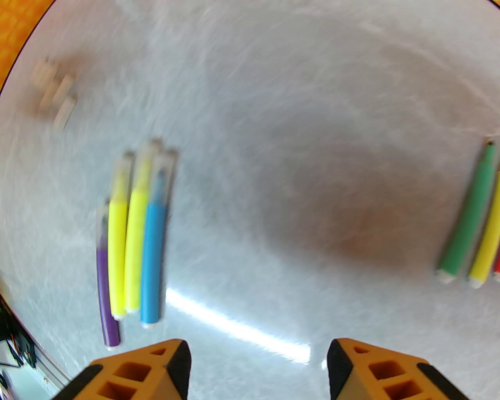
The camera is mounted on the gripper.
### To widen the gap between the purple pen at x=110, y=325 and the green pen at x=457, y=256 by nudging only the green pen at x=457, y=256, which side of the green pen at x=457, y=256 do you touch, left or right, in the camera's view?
Left

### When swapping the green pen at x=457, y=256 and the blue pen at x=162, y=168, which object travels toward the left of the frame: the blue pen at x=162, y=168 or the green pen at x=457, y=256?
The green pen

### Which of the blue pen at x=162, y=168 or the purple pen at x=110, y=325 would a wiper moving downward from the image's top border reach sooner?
The blue pen

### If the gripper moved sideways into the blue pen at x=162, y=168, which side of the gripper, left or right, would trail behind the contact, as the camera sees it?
Right

